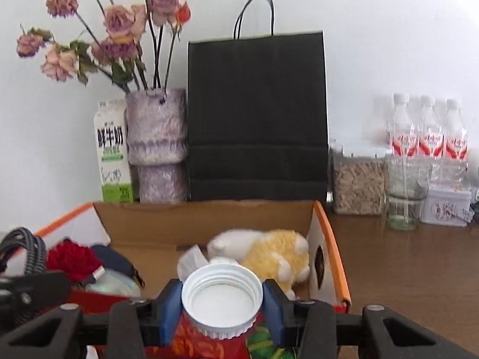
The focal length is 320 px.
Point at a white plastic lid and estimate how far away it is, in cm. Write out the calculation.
Pixel: (220, 295)
Edges: (222, 263), (222, 339)
Apparent size = 339 - 263 = 76 px
True size: about 3.3 cm
Distance = focal length * true size / apparent size = 320 * 3.3 / 76 = 13.9 cm
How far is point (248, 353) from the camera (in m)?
0.212
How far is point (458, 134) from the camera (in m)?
0.491
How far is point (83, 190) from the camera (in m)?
0.816
